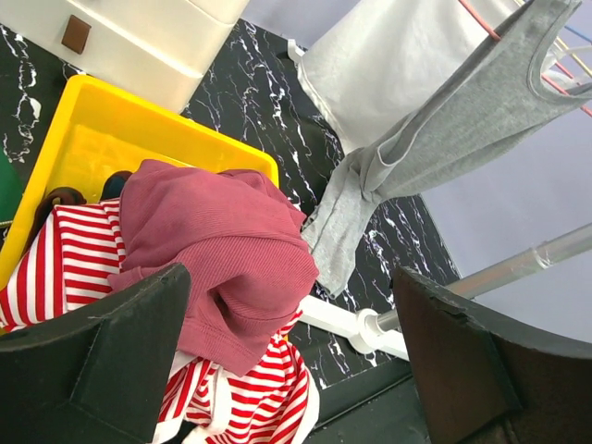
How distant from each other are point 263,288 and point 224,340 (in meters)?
0.050

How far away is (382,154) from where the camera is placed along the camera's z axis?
51.8 centimetres

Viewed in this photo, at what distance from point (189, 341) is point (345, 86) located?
584 mm

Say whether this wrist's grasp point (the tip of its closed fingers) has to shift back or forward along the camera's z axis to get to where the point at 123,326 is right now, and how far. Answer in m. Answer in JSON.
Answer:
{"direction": "back", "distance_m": 0.060}

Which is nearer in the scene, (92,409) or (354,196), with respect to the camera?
(92,409)

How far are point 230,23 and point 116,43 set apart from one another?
0.441ft

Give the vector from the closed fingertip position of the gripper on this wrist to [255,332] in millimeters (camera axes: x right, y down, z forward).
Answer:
(-28, 57, 108)

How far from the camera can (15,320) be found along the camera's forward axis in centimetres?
22.9

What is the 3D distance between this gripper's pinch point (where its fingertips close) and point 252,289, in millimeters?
80

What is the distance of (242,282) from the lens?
0.714 ft

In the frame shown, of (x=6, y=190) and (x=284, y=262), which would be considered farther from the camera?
(x=6, y=190)

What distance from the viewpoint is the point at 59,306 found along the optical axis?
232 mm

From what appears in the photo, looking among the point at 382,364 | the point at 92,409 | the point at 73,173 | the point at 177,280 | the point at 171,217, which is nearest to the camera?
the point at 92,409

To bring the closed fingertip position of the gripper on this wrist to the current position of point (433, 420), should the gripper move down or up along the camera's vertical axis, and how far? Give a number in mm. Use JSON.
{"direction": "down", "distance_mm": 39}

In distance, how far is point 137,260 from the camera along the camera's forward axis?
0.227 meters

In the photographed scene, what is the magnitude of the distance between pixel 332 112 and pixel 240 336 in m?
0.568

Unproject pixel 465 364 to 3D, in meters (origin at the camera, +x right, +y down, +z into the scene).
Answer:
(0.041, 0.034, 0.088)

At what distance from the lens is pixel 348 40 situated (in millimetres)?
621

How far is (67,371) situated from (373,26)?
65.8cm

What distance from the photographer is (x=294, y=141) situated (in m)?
0.647

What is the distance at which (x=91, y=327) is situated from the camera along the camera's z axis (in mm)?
78

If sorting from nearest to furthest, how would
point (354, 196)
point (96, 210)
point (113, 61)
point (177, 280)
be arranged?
point (177, 280) < point (96, 210) < point (113, 61) < point (354, 196)

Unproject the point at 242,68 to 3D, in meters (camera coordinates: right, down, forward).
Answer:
(-0.099, -0.284, 0.652)

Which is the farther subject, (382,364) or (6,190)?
(382,364)

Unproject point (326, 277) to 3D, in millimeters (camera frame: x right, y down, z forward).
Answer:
(41, 76, 520)

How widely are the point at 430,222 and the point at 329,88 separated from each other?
385 millimetres

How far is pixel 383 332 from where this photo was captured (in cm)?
48.7
